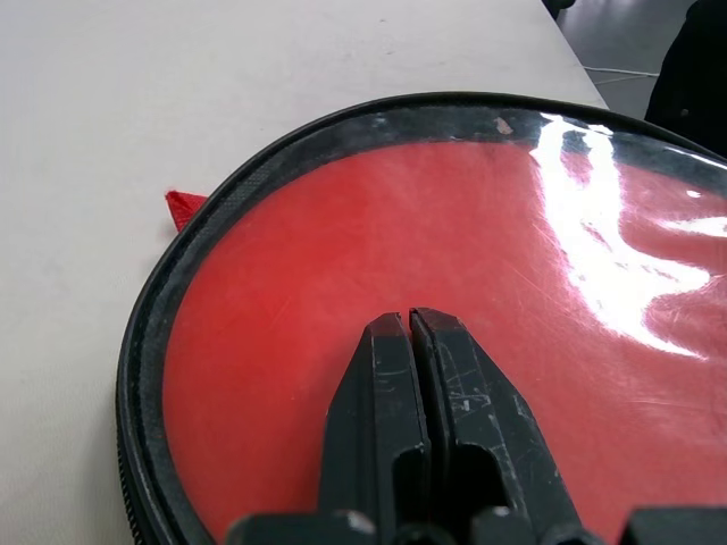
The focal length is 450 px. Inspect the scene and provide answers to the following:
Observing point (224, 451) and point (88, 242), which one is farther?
point (88, 242)

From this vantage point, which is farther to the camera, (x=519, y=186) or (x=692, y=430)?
(x=519, y=186)

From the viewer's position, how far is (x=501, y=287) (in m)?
0.122

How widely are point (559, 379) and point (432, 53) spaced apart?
0.193m

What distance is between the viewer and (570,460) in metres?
0.096

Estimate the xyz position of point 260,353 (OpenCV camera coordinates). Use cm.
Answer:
(-2.5, 1.8, 10.7)

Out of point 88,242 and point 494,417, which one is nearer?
point 494,417

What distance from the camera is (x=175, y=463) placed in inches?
3.52

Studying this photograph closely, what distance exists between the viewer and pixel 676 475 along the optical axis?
0.095m

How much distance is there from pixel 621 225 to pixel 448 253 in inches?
2.19

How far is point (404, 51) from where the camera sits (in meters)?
0.239

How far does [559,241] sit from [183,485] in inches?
4.53

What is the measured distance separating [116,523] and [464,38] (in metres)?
0.262

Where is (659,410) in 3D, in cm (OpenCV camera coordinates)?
(6.9, 3.1, 10.3)

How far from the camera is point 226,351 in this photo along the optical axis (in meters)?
0.106

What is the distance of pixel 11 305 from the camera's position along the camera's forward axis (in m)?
0.138

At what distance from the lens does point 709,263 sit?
126 millimetres

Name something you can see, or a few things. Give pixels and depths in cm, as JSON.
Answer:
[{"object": "red table tennis paddle", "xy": [375, 251], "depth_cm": 12.9}]
